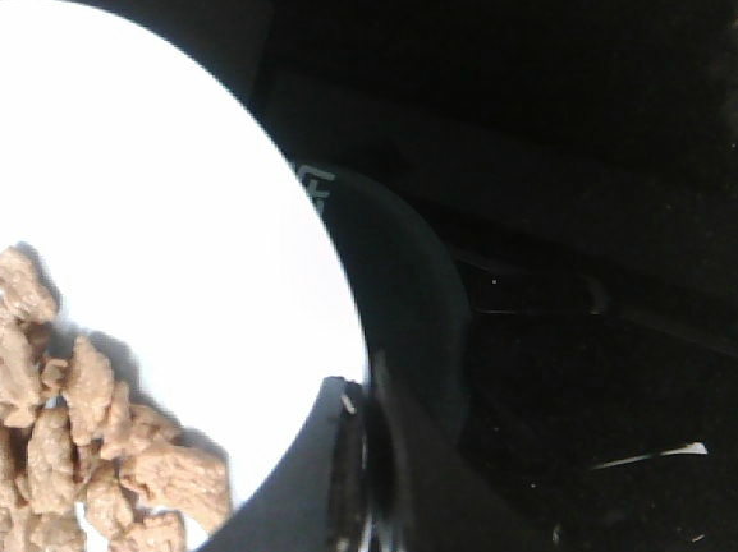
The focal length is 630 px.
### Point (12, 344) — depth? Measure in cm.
~17.6 cm

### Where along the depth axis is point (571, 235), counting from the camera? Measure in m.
~0.190 m

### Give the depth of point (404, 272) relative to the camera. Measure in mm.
~194 mm

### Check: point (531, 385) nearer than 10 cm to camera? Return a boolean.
false

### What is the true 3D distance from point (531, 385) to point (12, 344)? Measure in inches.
~5.9 in

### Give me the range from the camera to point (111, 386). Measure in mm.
~173 mm

